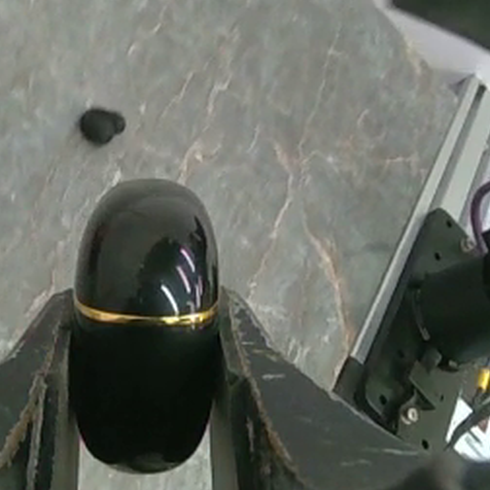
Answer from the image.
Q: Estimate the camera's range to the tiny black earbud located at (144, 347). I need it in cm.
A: Close to 11.3 centimeters.
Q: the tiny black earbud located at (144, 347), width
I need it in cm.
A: Just about 2.2 centimeters.
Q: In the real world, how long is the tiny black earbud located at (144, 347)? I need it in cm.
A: Somewhere around 4.5 centimeters.
